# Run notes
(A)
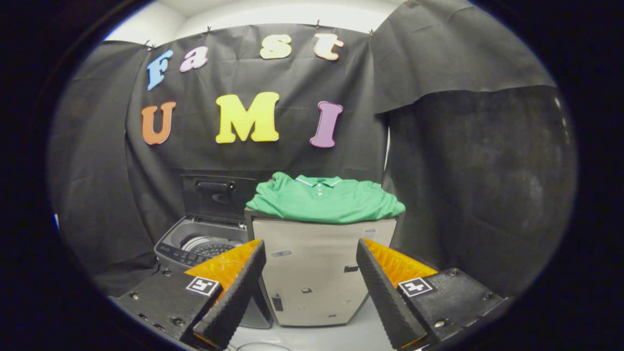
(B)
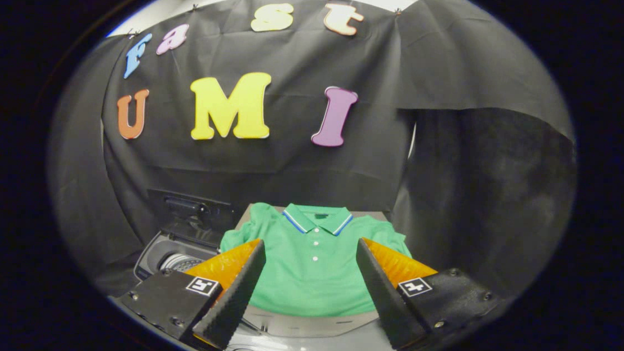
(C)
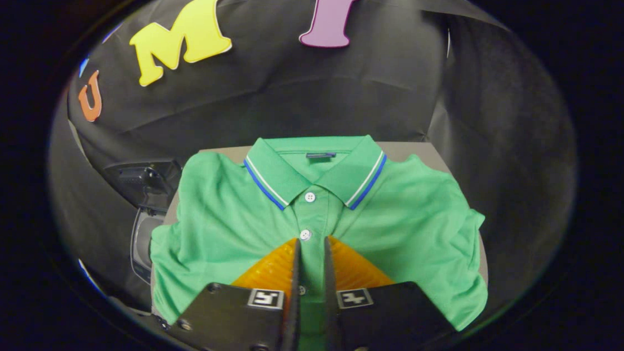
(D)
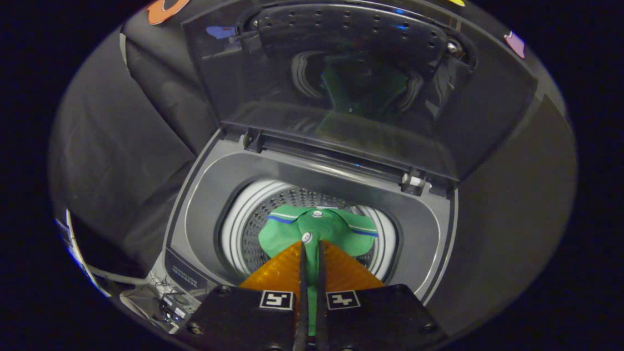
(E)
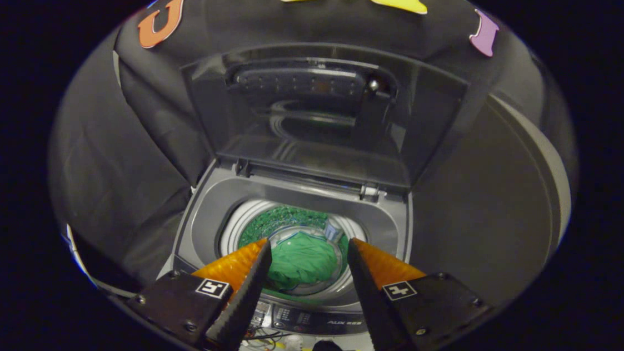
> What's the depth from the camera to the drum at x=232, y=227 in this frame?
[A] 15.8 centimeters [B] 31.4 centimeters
B
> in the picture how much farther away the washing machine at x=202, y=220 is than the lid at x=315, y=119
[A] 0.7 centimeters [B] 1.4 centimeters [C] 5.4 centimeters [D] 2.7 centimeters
C
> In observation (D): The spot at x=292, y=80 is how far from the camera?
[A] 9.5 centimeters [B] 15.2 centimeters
B
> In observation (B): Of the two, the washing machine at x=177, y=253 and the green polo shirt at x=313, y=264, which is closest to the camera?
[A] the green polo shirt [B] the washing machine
A
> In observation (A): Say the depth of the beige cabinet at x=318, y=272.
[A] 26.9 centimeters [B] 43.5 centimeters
B
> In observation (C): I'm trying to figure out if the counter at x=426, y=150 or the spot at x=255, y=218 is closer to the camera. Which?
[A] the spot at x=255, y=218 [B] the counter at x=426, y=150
A
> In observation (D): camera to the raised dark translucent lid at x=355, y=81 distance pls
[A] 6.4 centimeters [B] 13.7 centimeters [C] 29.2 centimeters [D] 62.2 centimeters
B
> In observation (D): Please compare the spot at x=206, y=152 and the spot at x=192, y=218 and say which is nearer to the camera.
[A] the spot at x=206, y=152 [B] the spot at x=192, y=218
B
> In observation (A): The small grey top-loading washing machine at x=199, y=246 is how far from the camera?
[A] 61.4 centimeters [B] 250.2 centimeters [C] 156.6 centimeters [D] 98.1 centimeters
A
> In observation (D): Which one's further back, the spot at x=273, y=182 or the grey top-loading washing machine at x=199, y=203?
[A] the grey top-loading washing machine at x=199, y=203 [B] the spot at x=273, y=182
B
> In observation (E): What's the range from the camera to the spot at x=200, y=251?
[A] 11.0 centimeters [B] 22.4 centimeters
B
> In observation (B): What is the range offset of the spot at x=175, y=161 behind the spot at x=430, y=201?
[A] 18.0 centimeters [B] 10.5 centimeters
B
